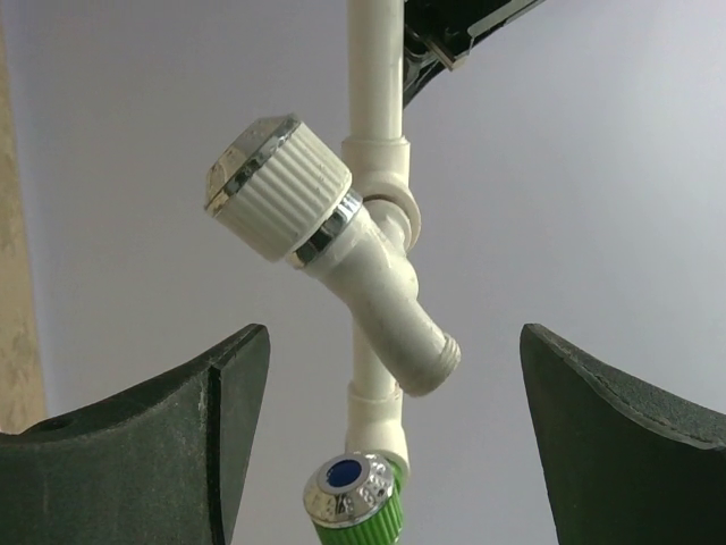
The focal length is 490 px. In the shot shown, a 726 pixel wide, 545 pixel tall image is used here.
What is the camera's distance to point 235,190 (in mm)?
134

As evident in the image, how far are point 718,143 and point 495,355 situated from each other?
449mm

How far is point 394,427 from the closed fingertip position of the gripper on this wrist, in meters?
0.154

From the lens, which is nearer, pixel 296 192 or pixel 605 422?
pixel 605 422

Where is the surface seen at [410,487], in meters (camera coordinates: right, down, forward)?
(0.070, 0.317, 0.716)

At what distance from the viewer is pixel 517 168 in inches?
26.43

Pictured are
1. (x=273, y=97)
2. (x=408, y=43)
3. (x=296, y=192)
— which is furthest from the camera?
(x=273, y=97)

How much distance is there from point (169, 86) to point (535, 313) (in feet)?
1.909

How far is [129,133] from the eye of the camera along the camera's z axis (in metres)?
0.656

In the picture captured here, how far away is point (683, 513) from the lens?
0.202 feet

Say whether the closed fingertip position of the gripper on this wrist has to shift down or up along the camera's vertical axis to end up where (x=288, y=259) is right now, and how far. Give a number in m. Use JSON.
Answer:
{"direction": "up", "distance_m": 0.022}

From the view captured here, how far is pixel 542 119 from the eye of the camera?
664 mm

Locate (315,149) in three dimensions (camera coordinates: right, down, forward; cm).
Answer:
(-1.3, -3.5, 14.2)

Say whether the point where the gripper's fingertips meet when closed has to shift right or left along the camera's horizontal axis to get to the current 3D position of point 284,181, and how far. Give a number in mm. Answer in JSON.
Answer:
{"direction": "left", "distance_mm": 31}

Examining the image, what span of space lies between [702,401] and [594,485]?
2.670 ft

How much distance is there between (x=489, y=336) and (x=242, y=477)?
61.3cm

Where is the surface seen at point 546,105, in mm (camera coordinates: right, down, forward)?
(252, -230, 662)

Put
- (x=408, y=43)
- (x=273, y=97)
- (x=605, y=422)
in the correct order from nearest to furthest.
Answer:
(x=605, y=422) < (x=408, y=43) < (x=273, y=97)

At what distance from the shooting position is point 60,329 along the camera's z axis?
67.3cm

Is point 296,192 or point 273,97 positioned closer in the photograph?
point 296,192

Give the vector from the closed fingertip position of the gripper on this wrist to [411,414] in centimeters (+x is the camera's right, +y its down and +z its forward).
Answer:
(6.1, 18.8, 55.5)

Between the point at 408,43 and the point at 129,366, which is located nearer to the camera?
the point at 408,43

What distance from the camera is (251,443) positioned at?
0.429ft

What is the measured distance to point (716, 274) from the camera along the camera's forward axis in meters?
0.699

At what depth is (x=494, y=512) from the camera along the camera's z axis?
0.727m

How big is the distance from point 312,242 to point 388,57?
0.120m

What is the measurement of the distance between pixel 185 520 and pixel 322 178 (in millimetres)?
88
